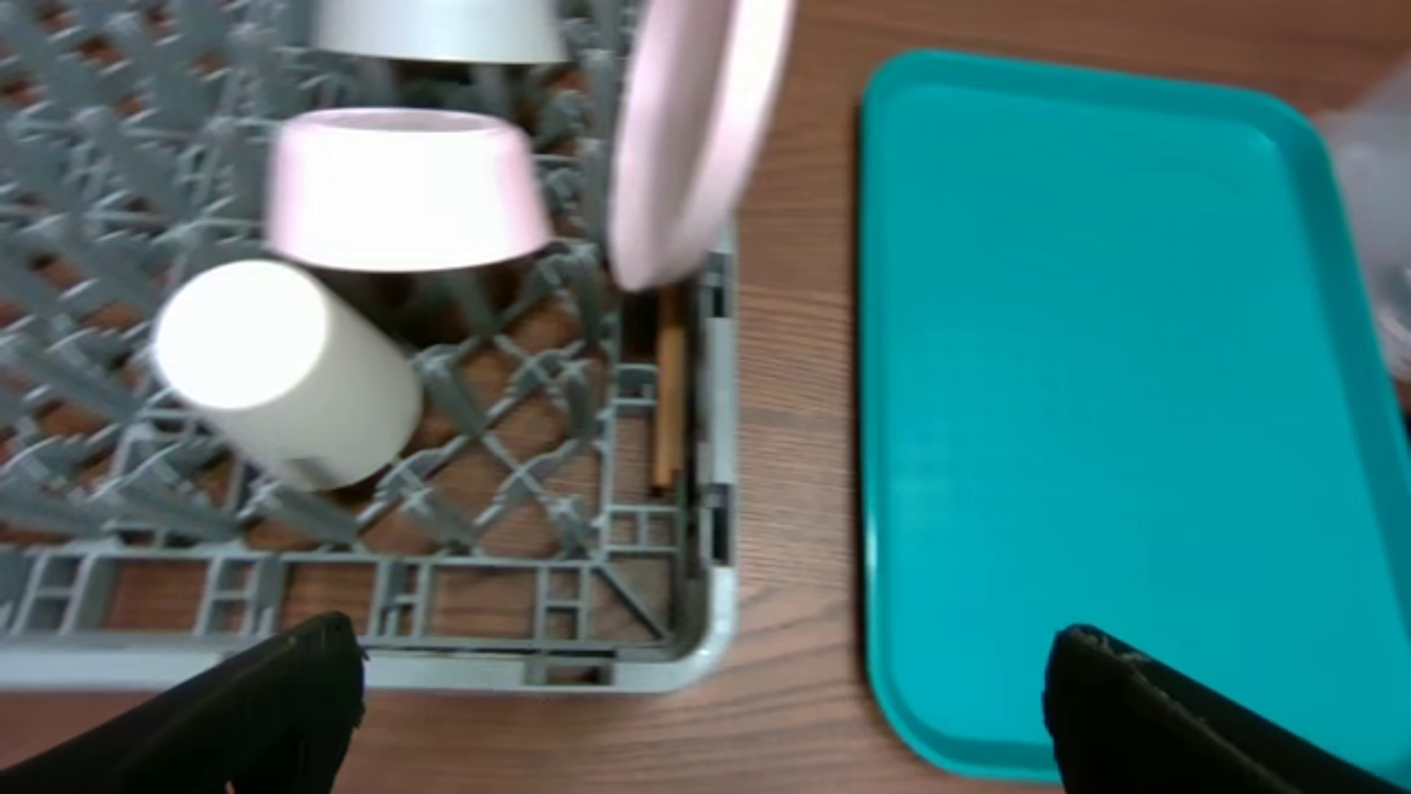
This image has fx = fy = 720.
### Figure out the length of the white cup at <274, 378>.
Probably 10.1 cm.

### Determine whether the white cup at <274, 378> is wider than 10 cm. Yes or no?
no

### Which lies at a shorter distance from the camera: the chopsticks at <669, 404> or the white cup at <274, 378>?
The white cup is nearer.

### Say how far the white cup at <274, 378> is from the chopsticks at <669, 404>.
About 16.4 cm apart.

